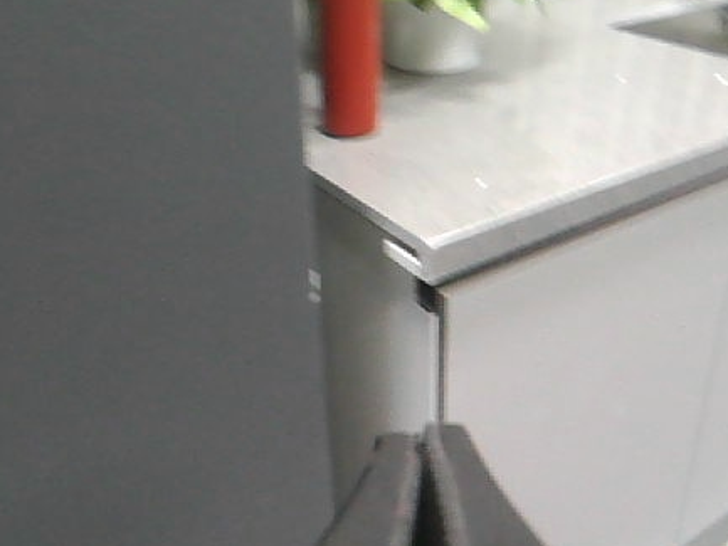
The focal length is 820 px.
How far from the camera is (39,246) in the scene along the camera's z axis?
0.451m

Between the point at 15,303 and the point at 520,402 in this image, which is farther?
the point at 520,402

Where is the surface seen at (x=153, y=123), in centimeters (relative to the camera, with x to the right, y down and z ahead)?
(-11.3, -8.1, 45.6)

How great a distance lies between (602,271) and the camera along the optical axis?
0.880m

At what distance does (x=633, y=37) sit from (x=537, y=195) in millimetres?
622

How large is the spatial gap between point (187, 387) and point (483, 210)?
33.7 centimetres

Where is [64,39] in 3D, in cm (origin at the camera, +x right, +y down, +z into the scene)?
(-14.4, -11.3, 40.9)

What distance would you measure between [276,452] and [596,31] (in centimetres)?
96.5

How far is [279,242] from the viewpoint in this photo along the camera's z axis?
542 millimetres

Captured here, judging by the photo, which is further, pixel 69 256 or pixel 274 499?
pixel 274 499

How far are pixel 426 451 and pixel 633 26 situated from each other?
137.2 cm

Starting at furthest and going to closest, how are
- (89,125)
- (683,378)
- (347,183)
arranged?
(683,378) → (347,183) → (89,125)

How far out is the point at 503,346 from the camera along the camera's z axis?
842 millimetres

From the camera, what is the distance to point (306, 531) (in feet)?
2.230

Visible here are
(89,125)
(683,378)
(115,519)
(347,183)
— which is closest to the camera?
(89,125)

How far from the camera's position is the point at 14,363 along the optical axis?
0.473 m

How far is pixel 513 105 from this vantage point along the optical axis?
1.017 meters

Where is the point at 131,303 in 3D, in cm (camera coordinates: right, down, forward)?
(-13.7, 1.8, 50.2)

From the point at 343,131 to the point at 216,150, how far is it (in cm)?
46.0

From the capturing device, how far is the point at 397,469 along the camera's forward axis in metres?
0.099

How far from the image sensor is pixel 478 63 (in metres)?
1.177

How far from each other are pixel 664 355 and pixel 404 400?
380mm

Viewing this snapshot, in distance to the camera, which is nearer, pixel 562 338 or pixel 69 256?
pixel 69 256
